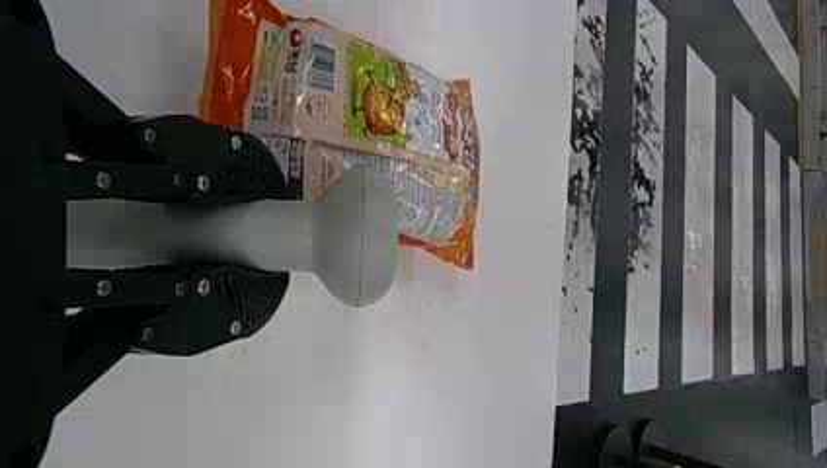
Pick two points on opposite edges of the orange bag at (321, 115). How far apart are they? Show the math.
True size ≈ 21.3 cm
Edge pixels: (208, 68), (478, 181)
Apparent size = √((478 - 208)² + (181 - 68)²) = 293 px
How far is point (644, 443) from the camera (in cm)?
219.4
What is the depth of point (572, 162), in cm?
191.9
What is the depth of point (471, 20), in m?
0.456
